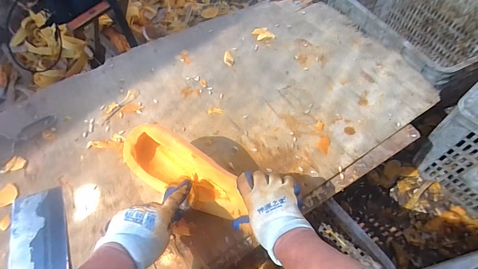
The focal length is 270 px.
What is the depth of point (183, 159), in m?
0.46
